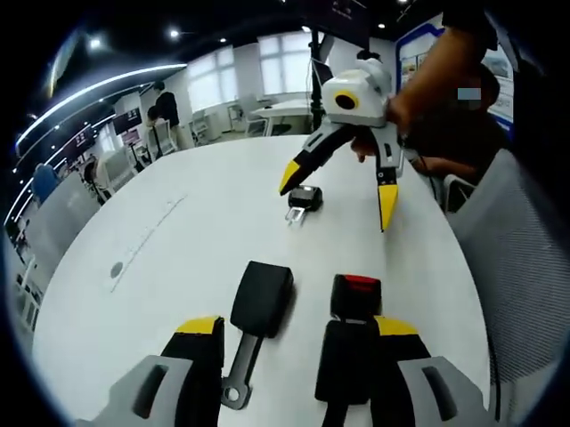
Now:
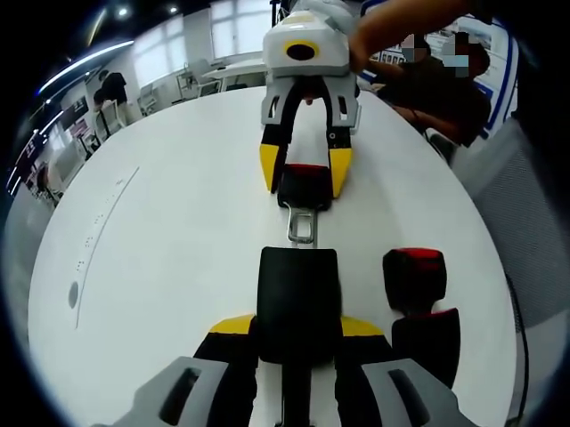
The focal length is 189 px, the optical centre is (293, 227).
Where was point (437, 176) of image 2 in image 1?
[423, 222]
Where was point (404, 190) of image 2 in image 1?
[379, 235]
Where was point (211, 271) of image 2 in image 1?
[222, 271]
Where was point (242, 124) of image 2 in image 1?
[270, 172]
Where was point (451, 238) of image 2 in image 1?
[415, 277]
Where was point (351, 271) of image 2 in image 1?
[309, 287]
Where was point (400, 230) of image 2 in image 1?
[361, 265]
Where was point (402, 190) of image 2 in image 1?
[377, 235]
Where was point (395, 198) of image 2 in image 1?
[367, 241]
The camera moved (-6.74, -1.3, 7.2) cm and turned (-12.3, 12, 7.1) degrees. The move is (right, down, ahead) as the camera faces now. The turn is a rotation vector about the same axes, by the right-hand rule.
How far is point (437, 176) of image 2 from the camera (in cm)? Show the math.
Match in image 1: (423, 222)
Lens distortion: too large to triangulate
Depth by eye ~ 21.9 cm
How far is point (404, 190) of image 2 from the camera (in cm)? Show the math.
Match in image 1: (379, 235)
Lens distortion: too large to triangulate
Depth by eye ~ 19.7 cm
